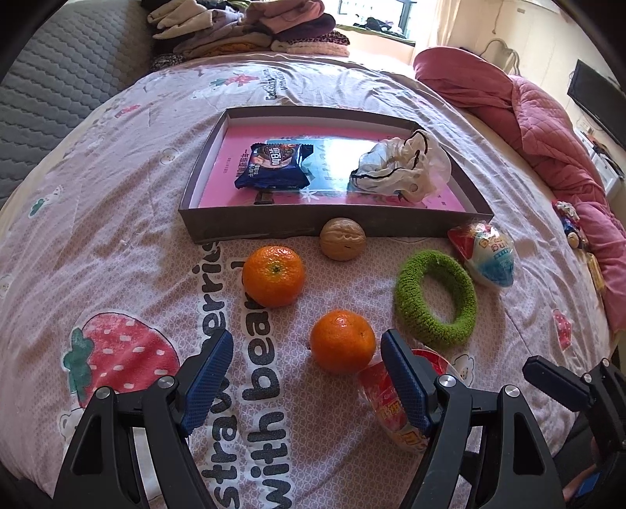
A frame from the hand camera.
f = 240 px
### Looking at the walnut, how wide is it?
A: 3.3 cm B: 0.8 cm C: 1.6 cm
A

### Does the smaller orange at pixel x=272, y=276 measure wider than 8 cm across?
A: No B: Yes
A

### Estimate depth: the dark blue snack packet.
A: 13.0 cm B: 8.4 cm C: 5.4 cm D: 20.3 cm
D

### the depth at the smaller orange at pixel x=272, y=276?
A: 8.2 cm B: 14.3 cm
B

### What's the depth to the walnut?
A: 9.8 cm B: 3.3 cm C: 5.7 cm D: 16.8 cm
D

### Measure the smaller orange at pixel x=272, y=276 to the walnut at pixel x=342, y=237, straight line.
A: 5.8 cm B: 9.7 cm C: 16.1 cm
A

